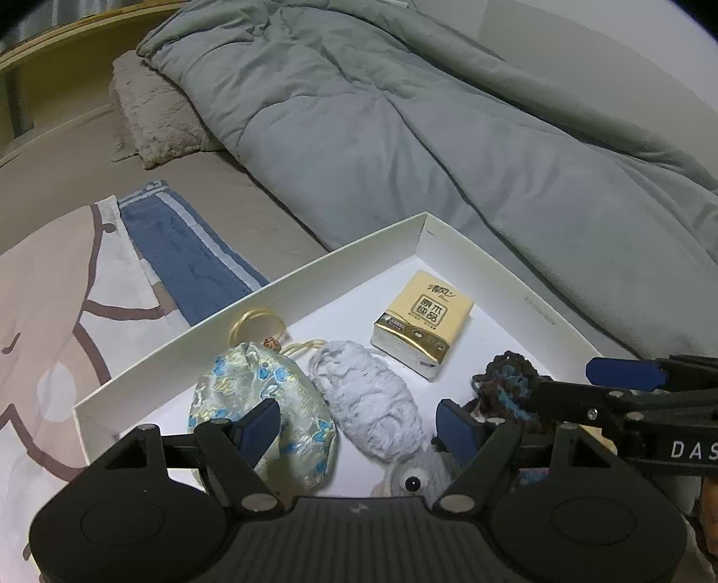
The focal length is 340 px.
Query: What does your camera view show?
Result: It shows my black gripper over a white box of small soft items and a packet, set on a bed with grey bedding.
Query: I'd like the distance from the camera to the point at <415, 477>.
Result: about 14.4 centimeters
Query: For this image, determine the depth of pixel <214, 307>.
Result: about 25.9 centimeters
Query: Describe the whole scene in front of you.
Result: My black gripper is reaching over an open white box that holds a shiny floral pouch, a fluffy grey bundle, a yellow packet and some soft, fuzzy items. The box sits on a bed, with a rumpled grey cover behind it and a cartoon-patterned fabric to the left. A fuzzy cushion-like item lies near the far edge of the bed.
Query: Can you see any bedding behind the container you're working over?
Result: Yes, a grey quilted cover is bunched up behind it.
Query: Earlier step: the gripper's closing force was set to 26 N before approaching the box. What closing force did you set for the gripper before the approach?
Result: I set the closing force to 26 N.
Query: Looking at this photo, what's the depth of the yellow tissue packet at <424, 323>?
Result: about 23.3 centimeters
